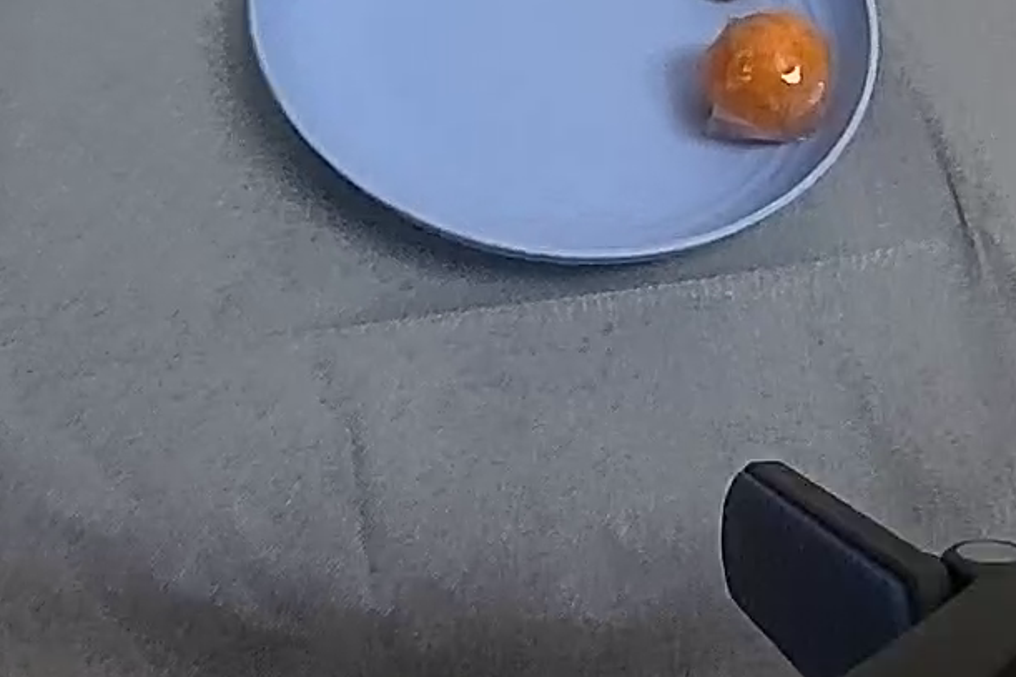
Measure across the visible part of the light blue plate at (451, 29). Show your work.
True span ≈ 20.1 cm
Opposite edges: (248, 24), (880, 24)
Apparent span = 880 - 248 = 632 px
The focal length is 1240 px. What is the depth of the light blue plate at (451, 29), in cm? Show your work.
Distance = focal length × true span / apparent span = 1240 × 20.1 / 632 = 39.4 cm
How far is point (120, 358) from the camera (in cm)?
34.8
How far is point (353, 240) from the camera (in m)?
0.362
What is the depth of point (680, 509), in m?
0.312
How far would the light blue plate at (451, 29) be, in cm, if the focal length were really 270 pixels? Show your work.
Distance = focal length × true span / apparent span = 270 × 20.1 / 632 = 8.6 cm
